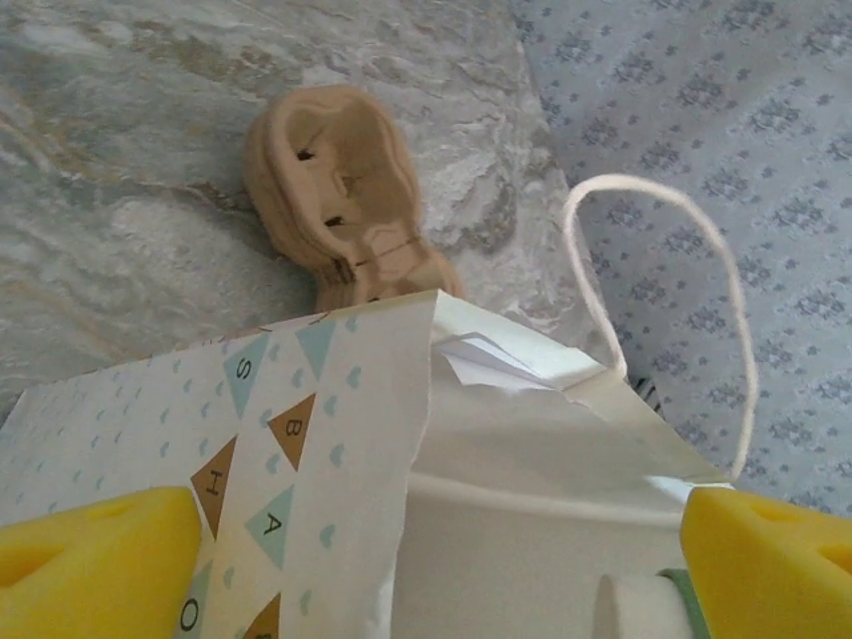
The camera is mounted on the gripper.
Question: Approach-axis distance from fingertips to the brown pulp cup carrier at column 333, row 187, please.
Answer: Approx. 11.7 in.

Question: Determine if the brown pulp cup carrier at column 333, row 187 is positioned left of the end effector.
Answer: Yes.

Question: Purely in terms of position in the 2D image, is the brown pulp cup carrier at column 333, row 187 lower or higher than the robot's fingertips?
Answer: Higher.

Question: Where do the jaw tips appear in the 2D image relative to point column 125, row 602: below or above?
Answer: Above.

